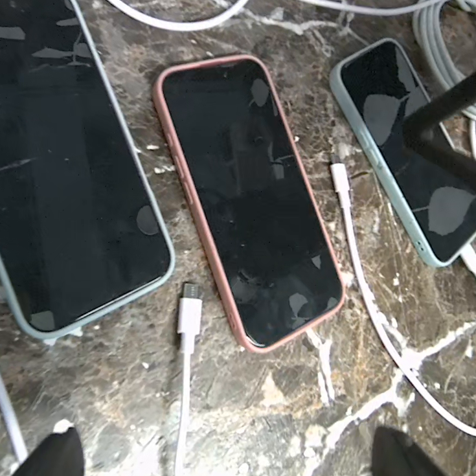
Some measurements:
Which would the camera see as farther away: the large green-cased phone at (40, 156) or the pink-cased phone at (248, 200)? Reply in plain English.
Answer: Of the large green-cased phone at (40, 156) and the pink-cased phone at (248, 200), the more distant from the viewpoint is the pink-cased phone.
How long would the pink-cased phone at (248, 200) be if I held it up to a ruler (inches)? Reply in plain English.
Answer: In the real world, the longest dimension of the pink-cased phone at (248, 200) is about 6 in.
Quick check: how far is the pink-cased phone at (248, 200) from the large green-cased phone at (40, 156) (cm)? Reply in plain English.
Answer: A string stretched from the pink-cased phone at (248, 200) to the large green-cased phone at (40, 156) would measure 11 cm.
